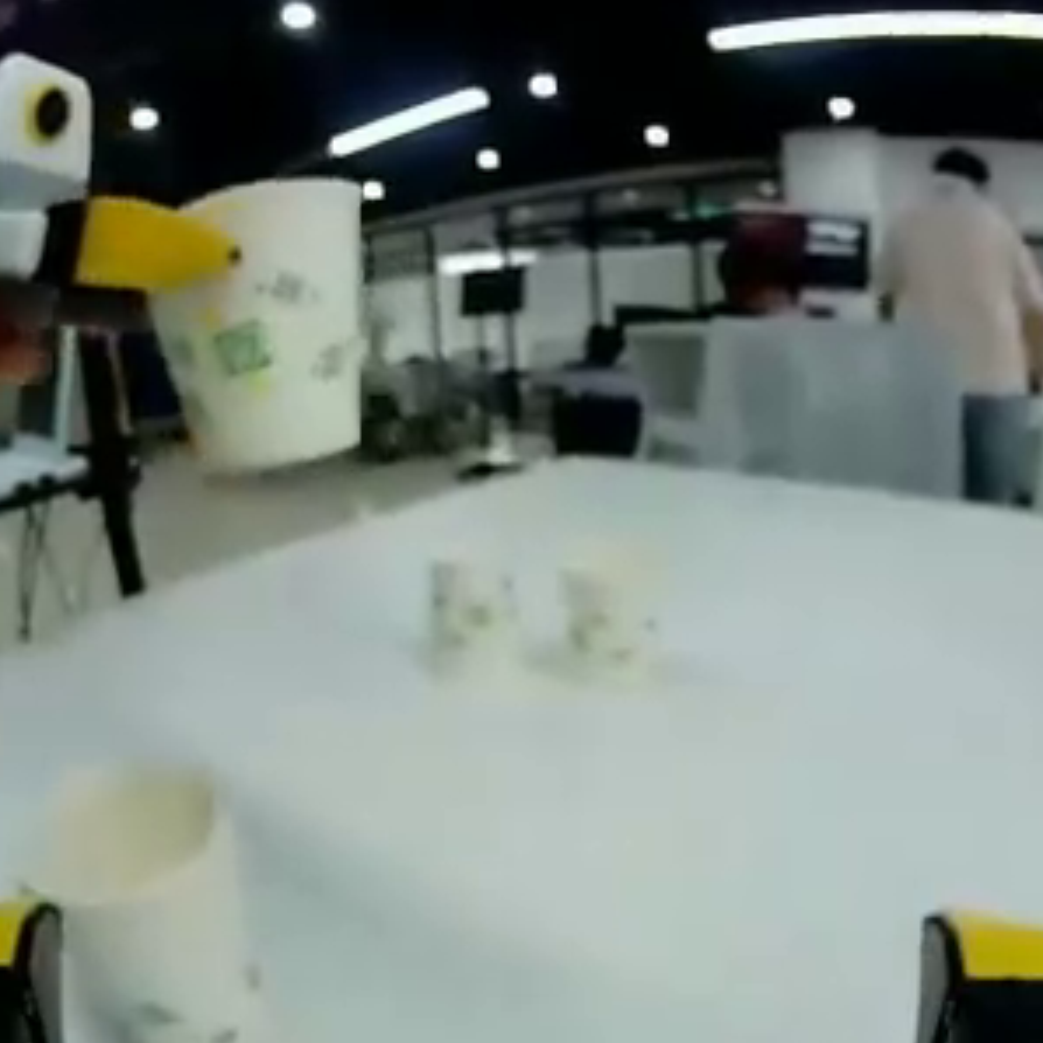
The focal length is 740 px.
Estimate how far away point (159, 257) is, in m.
0.183
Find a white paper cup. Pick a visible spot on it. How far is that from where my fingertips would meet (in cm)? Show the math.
Where the fingertips would meet: at (540, 894), depth ≈ 12.8 cm
White paper cup: at (470, 596), depth ≈ 47.8 cm
Forward = object depth - fingertip depth = 47.8 - 12.8 = 35.0 cm
Right of the fingertips ≈ -1.6 cm
Down from the fingertips ≈ -5.2 cm
Total distance = sqrt(forward^2 + right^2 + down^2) = sqrt(35.0^2 + (-1.6)^2 + (-5.2)^2) = 35.4 cm
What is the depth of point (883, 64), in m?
3.253
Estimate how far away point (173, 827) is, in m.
0.223
